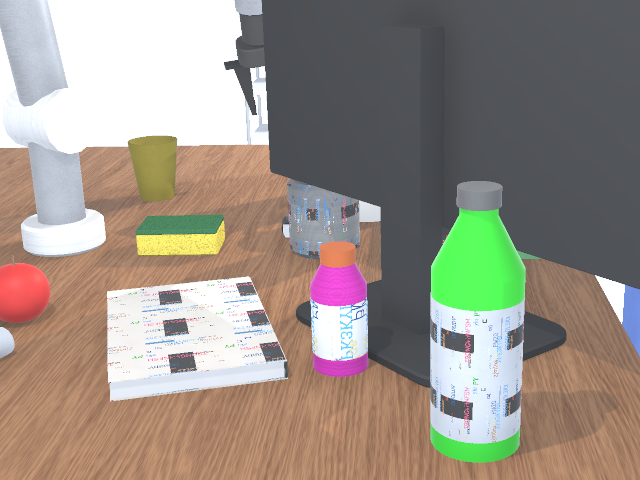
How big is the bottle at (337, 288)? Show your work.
True size ~ 11.4 cm
Edges: (336, 241), (341, 376)
Apparent size = sqrt((341 - 336)**2 + (376 - 241)**2) = 135 px
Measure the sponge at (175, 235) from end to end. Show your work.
True size ~ 10.3 cm
Edges: (137, 235), (224, 235)
Apparent size = 224 - 137 = 87 px
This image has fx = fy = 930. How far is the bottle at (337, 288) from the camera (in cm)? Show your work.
Distance from the camera = focal length * true size / apparent size = 930 * 11.4 / 135 = 78.5 cm
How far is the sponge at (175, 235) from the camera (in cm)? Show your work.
Distance from the camera = focal length * true size / apparent size = 930 * 10.3 / 87 = 110.1 cm
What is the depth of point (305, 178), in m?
0.990
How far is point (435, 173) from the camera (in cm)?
80.5
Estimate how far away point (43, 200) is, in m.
1.122
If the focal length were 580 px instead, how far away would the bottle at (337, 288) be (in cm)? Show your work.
Distance from the camera = focal length * true size / apparent size = 580 * 11.4 / 135 = 49.0 cm
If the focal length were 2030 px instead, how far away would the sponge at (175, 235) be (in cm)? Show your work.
Distance from the camera = focal length * true size / apparent size = 2030 * 10.3 / 87 = 240.3 cm
